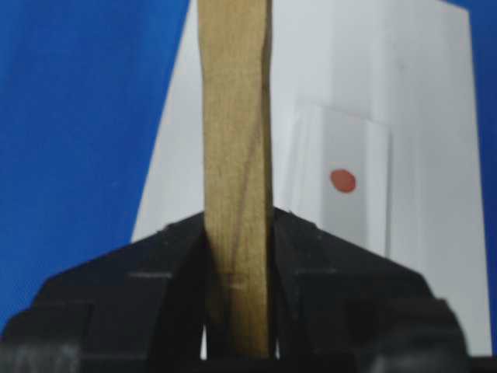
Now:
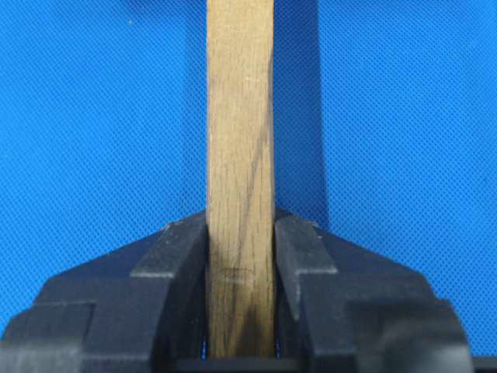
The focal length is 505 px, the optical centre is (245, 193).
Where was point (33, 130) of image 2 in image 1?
out of view
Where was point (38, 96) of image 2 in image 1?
out of view
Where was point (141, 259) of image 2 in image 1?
on the gripper
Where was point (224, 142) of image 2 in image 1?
moved
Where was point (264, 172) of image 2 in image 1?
moved
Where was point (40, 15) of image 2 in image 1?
out of view
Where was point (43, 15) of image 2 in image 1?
out of view
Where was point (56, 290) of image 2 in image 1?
on the gripper
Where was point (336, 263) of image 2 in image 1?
on the gripper
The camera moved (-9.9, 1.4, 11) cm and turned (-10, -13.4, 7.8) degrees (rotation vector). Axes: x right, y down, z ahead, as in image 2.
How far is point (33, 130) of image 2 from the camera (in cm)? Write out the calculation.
Same point in image 1: out of view, so can't triangulate
Estimated depth: about 16.5 cm
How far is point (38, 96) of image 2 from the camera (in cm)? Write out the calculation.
Same point in image 1: out of view, so can't triangulate
Estimated depth: about 16.8 cm
